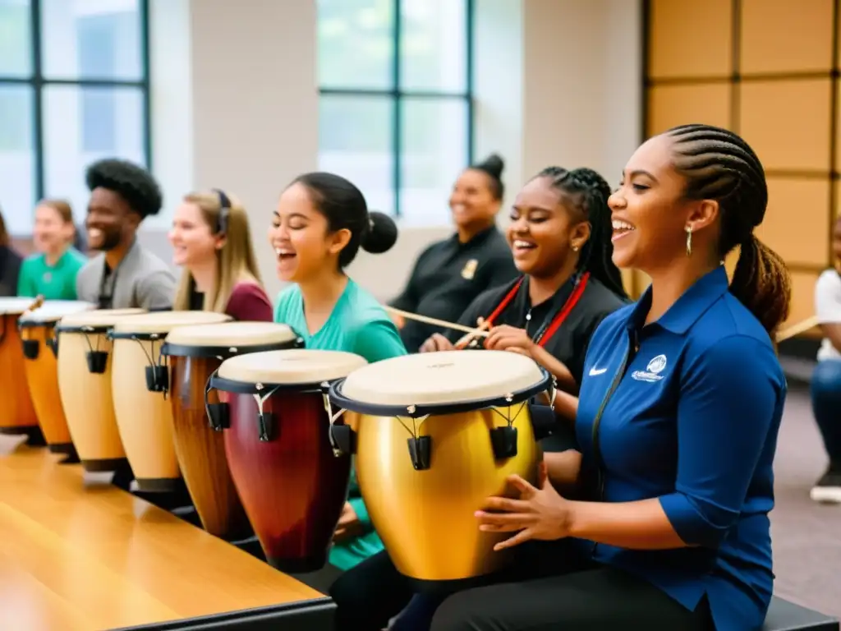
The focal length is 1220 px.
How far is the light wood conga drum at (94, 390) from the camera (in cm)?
297.1
